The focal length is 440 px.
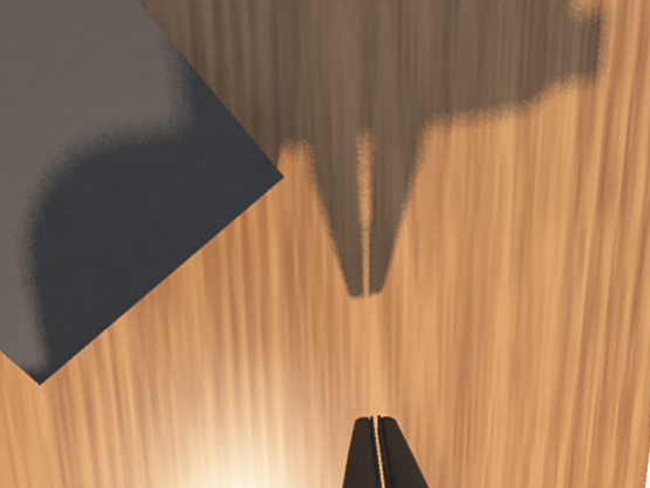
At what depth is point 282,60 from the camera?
0.12 meters

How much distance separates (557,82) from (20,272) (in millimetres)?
143

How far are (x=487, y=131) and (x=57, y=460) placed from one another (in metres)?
0.16

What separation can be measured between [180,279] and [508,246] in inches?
3.94

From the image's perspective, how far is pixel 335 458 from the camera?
14.0cm

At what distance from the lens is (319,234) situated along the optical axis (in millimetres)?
129

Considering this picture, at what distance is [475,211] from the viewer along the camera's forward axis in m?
0.14

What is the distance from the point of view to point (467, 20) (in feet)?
0.41

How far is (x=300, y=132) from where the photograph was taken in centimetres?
12.4

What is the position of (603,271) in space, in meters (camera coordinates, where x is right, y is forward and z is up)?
(0.092, 0.143, -0.009)

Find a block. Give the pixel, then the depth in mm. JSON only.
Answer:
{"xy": [79, 161], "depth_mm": 69}

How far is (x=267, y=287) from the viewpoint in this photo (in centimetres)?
12.9

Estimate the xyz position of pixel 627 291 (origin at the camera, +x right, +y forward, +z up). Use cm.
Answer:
(10.1, 14.5, -1.6)

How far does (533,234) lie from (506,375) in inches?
1.86

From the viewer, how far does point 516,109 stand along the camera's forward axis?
5.19 inches
